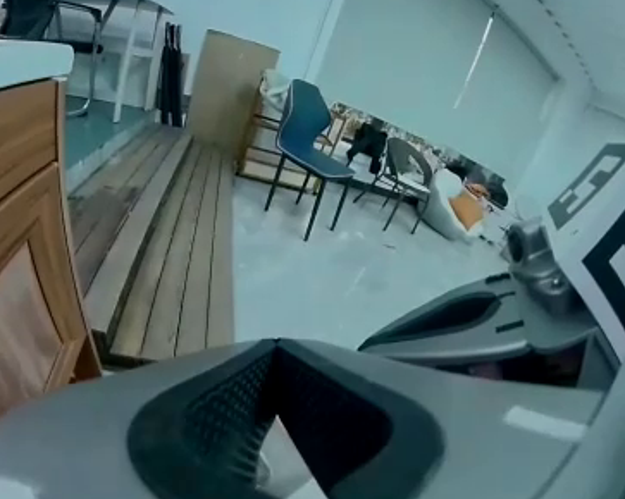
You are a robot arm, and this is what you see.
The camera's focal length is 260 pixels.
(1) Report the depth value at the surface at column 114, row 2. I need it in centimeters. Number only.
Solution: 82.0
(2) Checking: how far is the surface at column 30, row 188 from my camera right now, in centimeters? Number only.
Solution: 12.7
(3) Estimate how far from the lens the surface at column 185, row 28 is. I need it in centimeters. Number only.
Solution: 136.0
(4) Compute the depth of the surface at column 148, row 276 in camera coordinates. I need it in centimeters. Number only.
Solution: 75.7
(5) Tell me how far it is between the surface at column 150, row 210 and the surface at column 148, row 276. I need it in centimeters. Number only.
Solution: 26.6
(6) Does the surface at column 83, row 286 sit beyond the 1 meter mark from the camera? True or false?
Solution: false
